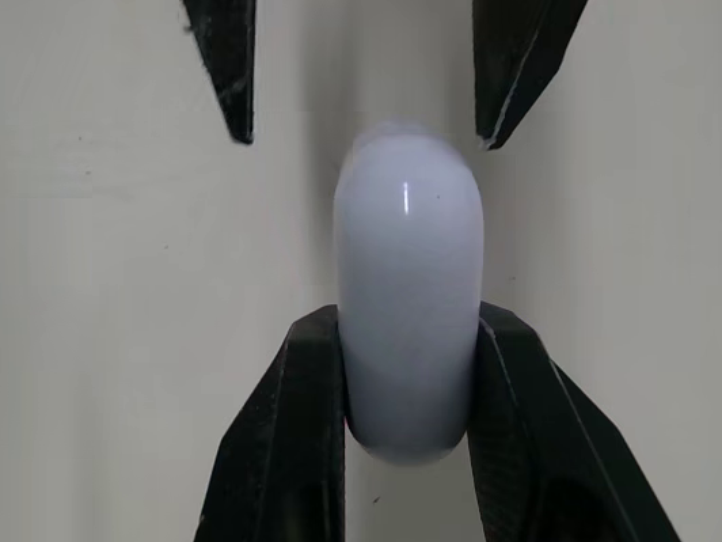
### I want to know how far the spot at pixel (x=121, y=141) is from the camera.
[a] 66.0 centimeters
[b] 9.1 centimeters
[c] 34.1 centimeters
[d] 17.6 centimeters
d

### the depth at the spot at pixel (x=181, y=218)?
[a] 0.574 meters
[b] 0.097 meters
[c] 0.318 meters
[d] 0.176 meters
d

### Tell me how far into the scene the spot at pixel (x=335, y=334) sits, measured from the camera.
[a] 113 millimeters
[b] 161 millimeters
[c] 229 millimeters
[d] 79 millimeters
d

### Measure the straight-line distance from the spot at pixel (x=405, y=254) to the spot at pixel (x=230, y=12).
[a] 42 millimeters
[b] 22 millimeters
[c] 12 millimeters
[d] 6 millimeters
a

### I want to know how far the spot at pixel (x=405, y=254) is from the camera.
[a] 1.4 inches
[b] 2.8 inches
b

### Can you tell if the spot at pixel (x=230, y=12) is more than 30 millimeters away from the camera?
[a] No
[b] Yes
b

